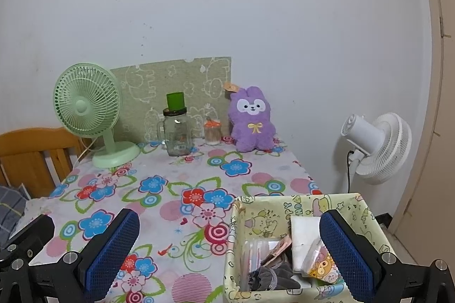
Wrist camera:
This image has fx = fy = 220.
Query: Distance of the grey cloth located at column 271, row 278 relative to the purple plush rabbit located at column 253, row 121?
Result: 50.3 centimeters
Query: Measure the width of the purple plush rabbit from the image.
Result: 12.5 centimeters
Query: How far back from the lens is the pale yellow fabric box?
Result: 15.8 centimeters
